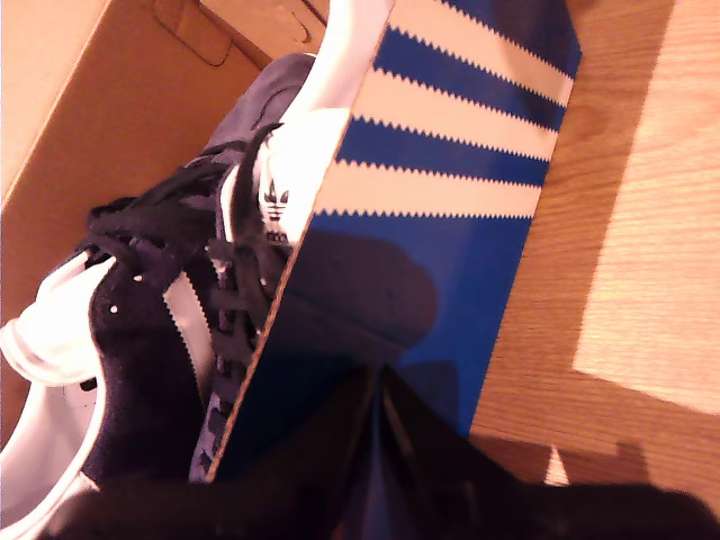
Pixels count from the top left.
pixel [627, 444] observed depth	16 cm
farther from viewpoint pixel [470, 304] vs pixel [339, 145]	Pixel [470, 304]
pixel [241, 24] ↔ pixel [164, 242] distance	17 cm
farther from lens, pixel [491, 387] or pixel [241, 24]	Pixel [241, 24]
